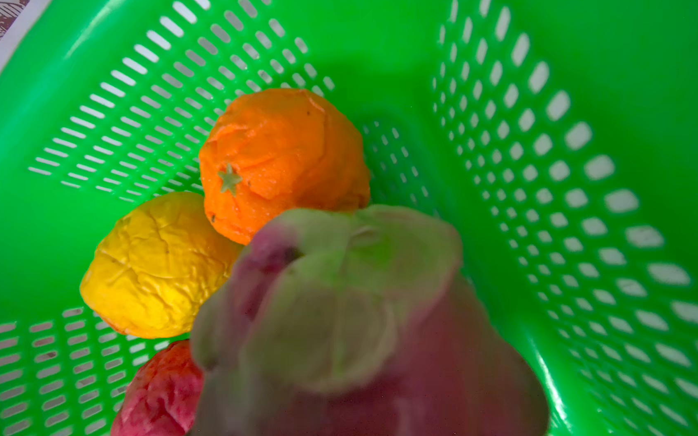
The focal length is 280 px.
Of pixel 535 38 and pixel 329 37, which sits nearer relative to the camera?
pixel 535 38

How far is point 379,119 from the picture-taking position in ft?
0.51

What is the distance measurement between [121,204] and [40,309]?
0.202 feet

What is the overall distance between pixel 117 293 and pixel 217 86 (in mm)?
94

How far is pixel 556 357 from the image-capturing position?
111 millimetres

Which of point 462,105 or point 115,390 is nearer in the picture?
point 462,105

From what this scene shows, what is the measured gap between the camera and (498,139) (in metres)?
0.09

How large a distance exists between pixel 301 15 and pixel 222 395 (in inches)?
4.91

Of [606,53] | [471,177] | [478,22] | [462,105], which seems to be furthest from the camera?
[471,177]

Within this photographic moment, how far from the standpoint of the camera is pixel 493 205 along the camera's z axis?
11.2 cm

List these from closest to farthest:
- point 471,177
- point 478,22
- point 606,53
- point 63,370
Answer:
point 606,53, point 478,22, point 471,177, point 63,370

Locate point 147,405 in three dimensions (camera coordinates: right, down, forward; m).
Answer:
(-0.085, 0.074, 0.118)

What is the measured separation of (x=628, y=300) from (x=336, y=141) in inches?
3.69

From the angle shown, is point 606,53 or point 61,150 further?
point 61,150

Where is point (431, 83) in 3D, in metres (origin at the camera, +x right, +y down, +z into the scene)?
(0.035, -0.052, 0.116)

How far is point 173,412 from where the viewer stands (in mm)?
117

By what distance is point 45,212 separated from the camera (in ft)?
0.47

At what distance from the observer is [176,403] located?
0.12m

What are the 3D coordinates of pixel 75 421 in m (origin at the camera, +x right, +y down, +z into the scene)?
(-0.136, 0.095, 0.141)

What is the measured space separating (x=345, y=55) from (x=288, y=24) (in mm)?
28

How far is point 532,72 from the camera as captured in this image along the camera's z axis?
6.1 centimetres

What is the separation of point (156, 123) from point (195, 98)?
23 millimetres

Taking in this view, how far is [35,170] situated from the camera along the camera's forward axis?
13.2 centimetres
